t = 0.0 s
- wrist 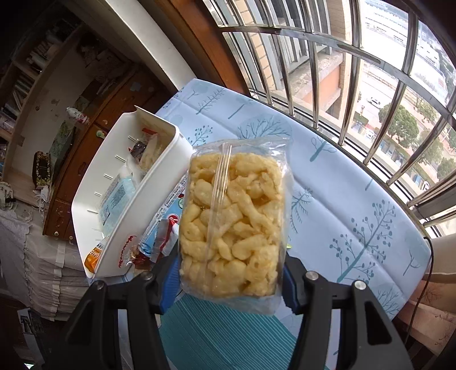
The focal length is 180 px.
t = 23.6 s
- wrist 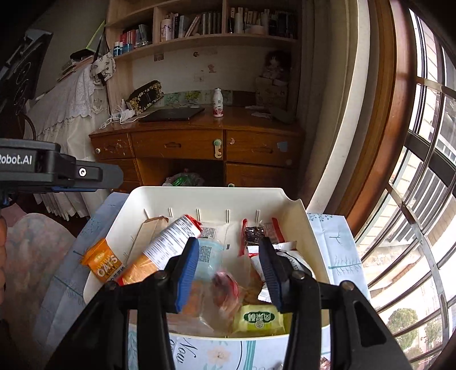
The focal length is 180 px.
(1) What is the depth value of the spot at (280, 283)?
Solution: 0.072 m
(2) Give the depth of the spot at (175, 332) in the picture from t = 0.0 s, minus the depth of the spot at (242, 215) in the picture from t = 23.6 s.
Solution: -0.129 m
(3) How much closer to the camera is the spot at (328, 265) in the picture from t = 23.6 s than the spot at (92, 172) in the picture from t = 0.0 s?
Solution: 0.062 m
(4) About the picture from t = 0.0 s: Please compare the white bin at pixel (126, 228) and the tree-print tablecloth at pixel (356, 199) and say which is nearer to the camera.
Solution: The tree-print tablecloth
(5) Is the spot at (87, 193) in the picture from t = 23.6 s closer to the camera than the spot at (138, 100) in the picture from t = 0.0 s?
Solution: Nope
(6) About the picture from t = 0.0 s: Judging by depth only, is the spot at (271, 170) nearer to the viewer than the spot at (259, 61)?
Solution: Yep
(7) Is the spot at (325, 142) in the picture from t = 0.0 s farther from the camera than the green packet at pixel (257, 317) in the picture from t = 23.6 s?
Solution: Yep
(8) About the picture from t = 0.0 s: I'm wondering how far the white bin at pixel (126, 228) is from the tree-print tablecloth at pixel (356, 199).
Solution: 0.335 m
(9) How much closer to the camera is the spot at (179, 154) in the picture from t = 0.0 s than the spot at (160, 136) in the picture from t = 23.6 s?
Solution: 0.509 m
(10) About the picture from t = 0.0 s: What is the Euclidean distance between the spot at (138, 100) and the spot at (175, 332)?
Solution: 0.904 m
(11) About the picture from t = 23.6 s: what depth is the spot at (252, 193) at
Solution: 0.318 m
